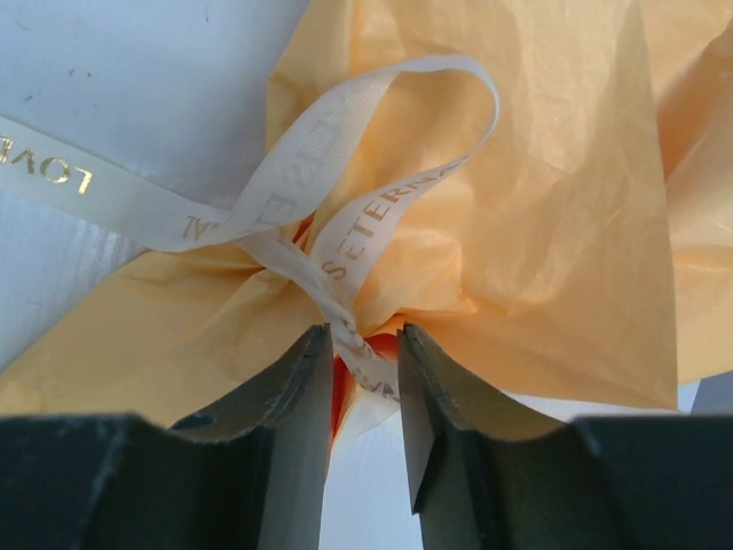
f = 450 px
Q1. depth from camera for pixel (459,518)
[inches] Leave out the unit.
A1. 2.5

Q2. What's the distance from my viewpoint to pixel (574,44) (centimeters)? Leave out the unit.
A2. 12.9

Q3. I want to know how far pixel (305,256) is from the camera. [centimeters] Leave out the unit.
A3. 14.6

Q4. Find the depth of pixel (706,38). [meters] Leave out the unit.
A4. 0.154

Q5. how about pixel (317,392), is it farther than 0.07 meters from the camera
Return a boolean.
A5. True

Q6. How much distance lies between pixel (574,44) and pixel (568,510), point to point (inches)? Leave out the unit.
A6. 5.4

